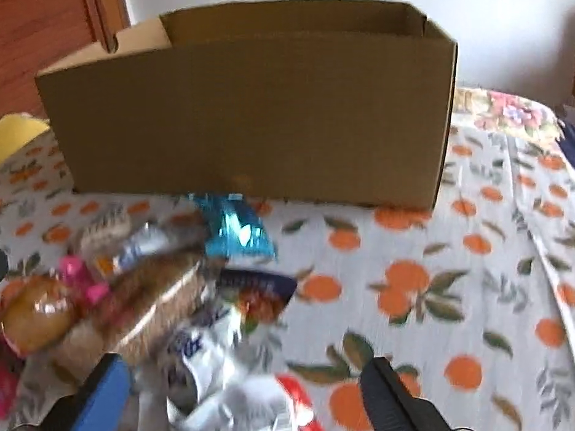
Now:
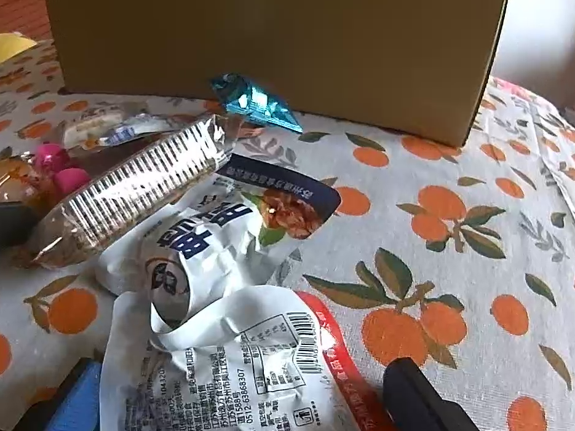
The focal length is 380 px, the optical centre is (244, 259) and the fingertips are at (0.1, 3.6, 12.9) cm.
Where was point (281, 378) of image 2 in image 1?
out of view
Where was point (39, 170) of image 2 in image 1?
[67, 286]
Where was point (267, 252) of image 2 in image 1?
[248, 340]
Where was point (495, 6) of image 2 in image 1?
[444, 78]
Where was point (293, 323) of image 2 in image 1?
[271, 407]
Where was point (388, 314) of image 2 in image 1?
[352, 387]
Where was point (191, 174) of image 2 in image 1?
[186, 301]
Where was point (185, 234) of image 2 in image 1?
[184, 340]
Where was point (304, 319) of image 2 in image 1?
[280, 402]
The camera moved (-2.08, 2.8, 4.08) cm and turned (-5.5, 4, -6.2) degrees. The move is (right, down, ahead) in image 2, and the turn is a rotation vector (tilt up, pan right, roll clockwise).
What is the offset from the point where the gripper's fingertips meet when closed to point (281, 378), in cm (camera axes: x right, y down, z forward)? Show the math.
Same point in image 1: out of view, so can't triangulate
Depth by eye ≈ 10.1 cm
Right of the camera = (x − centre x) × depth ÷ focal length = (281 − 244) × 10.1 ÷ 380 = 1.0 cm
Down from the camera = (y − centre y) × depth ÷ focal length = (378 − 259) × 10.1 ÷ 380 = 3.2 cm
From the fingertips = (right, down, depth) − fingertips = (1.0, 3.2, 10.1) − (0.1, 3.6, 12.9) = (0.9, -0.4, -2.8) cm
Between the fingers? maybe
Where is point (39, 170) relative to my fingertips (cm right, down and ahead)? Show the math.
Same point in image 1: (67, 286)
Lens distortion: too large to triangulate
Depth by eye ≈ 15.3 cm
Right of the camera ≈ -9.4 cm
Down from the camera ≈ -4.1 cm
From the fingertips = (right, down, depth) − fingertips = (-9.4, -4.1, 15.3) − (0.1, 3.6, 12.9) = (-9.5, -7.7, 2.4) cm
Between the fingers? no
